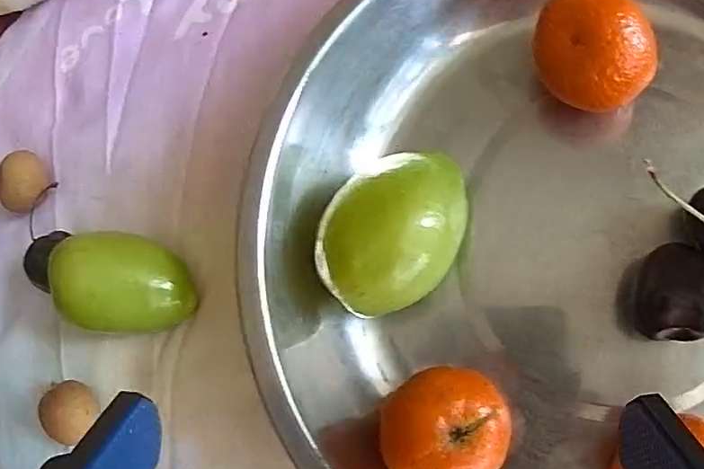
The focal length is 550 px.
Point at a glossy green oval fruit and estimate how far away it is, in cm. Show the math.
Position in the image: (393, 233)
Edges: (320, 279), (467, 189)
Size in the image = √((467 − 320)² + (279 − 189)²) = 172 px
Actual size ≈ 5.0 cm
Depth = focal length × actual size ÷ size in the image = 550 × 5.0 ÷ 172 = 16.0 cm
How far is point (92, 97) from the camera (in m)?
0.219
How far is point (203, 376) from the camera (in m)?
0.183
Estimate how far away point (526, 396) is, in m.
0.164
